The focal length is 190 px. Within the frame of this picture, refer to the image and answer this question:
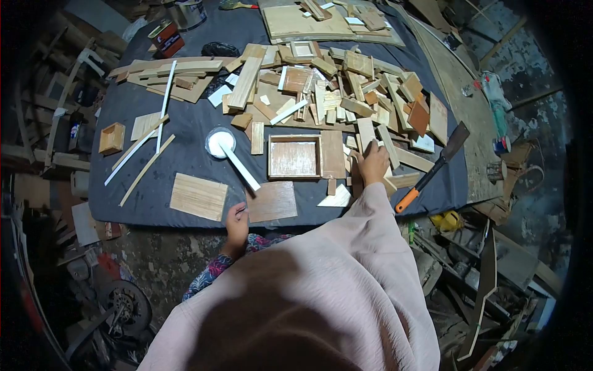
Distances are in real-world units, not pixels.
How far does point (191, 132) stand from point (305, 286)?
23.19 inches

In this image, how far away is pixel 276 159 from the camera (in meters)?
0.560

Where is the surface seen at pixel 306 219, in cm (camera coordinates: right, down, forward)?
(5.3, 10.0, 57.9)

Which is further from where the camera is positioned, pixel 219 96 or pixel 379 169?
pixel 219 96

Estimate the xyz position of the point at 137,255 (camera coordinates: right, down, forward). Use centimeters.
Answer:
(-141.7, 63.1, 125.2)

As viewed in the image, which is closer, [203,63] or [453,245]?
[203,63]

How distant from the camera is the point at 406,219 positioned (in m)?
1.302

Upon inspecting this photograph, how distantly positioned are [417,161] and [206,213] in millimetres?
764

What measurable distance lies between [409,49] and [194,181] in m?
1.130

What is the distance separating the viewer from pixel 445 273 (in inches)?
44.85

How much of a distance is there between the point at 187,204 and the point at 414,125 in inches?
31.21

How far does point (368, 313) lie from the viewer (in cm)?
18.3

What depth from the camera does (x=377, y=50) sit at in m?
0.634

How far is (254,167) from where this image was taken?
56.8 centimetres

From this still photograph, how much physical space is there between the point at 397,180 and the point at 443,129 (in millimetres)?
339

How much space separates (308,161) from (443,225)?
1.467 m

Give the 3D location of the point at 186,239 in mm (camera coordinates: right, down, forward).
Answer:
(-813, 408, 1297)

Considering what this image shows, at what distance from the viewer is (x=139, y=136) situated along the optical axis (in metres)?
0.540

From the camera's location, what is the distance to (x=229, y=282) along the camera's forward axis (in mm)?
216

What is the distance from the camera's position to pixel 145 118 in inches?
21.29

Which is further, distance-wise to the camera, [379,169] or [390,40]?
[390,40]

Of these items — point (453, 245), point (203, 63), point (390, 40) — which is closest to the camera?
point (203, 63)

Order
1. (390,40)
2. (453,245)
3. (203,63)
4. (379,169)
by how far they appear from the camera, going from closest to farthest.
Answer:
(379,169)
(203,63)
(390,40)
(453,245)
